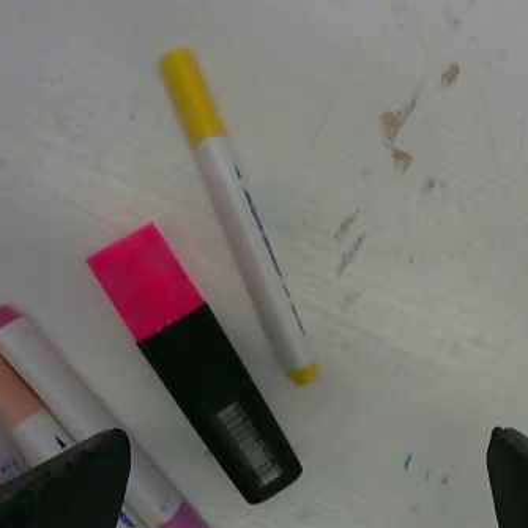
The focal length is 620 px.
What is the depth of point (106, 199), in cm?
21.0
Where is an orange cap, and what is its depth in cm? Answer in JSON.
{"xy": [16, 402], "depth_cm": 20.3}
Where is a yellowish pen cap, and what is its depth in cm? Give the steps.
Location: (180, 70)
Edge pixels: (173, 53), (207, 136)
Apparent size = sqrt((207 - 173)**2 + (136 - 53)**2) = 90 px
Real size ~ 3.0 cm
Distance from the camera = focal length * real size / apparent size = 620 * 3.0 / 90 = 20.7 cm
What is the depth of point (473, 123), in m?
0.238
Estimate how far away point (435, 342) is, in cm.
24.3
